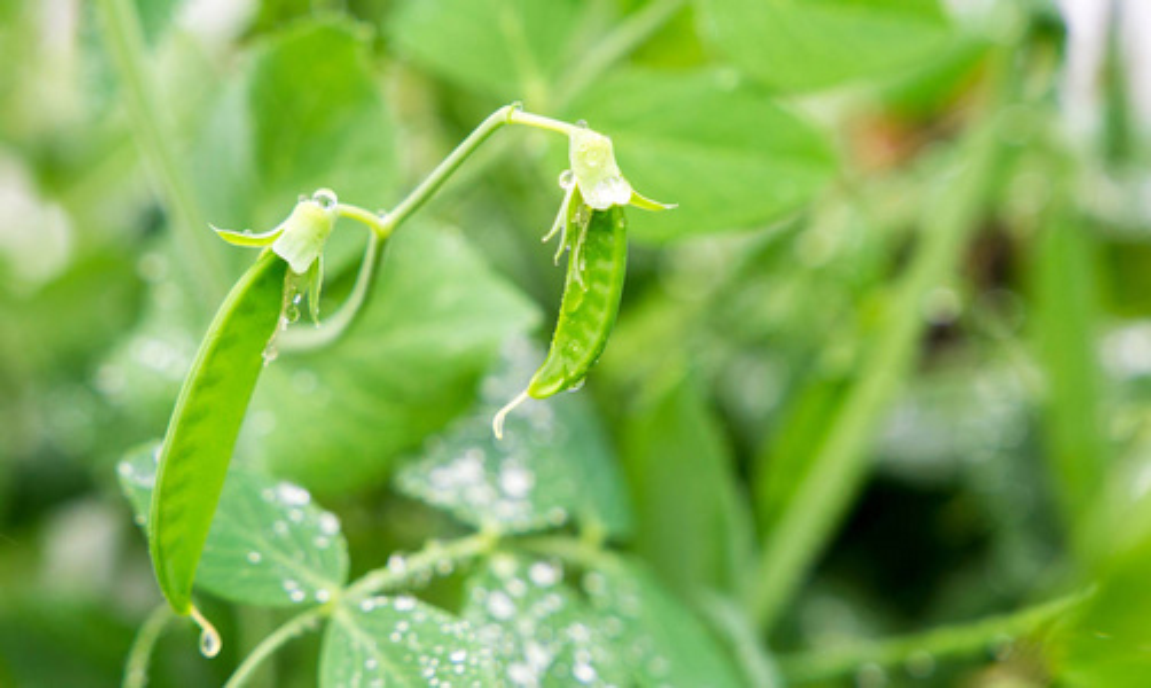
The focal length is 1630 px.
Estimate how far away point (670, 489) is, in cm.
34.3
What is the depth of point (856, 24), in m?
0.335
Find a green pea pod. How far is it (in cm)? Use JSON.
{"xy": [209, 425], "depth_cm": 24.3}
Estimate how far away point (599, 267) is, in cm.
23.7
